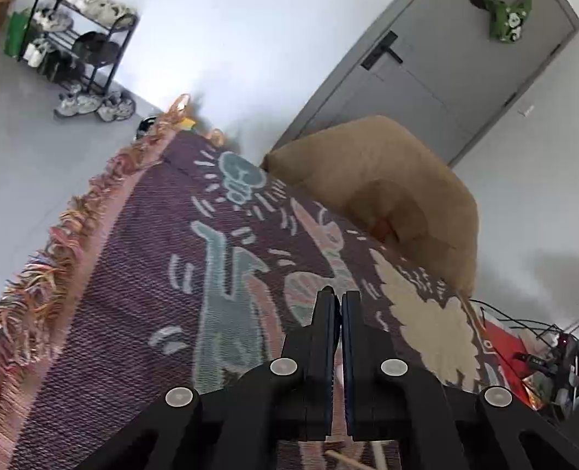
In terms of depth, which comes first from the camera: the point at (390, 0) or the point at (361, 130)? The point at (361, 130) is the nearer one.
In terms of depth, which comes first from the camera: the point at (126, 137) or the point at (255, 155)? The point at (126, 137) is the nearer one.
In terms of depth, which comes first from the camera: the point at (450, 403) or the point at (71, 43)? The point at (450, 403) is the nearer one.
Depth estimate for the point at (394, 418), please. (Unit: cm) It's 7cm away.
